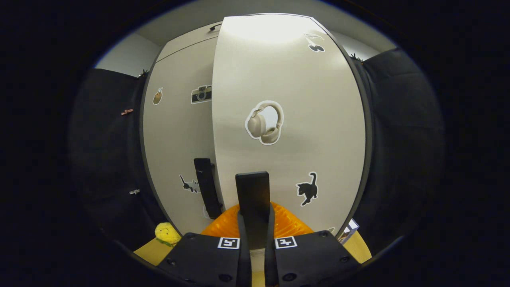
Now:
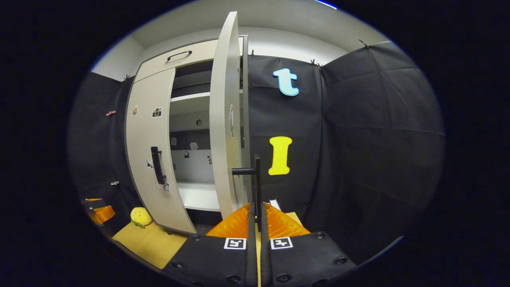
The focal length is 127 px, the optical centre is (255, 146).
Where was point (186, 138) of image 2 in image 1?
hidden
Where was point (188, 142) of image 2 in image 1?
hidden
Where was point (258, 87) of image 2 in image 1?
hidden
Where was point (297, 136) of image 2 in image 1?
hidden
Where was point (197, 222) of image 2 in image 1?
hidden
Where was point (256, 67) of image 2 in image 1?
hidden
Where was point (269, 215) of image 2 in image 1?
on the gripper
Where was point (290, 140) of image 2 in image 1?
hidden
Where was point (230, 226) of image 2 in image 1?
on the gripper
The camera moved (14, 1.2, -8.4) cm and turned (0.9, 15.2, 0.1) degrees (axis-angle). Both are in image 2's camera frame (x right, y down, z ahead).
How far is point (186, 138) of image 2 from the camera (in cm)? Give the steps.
In image 1: hidden, so can't triangulate
Depth by eye ≈ 60.5 cm
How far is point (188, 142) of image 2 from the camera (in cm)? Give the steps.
In image 1: hidden, so can't triangulate
Depth by eye ≈ 60.8 cm
